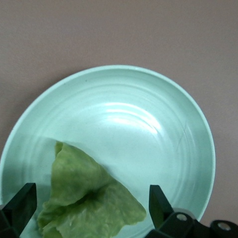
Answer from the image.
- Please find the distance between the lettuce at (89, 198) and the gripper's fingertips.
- About 0.007 metres.
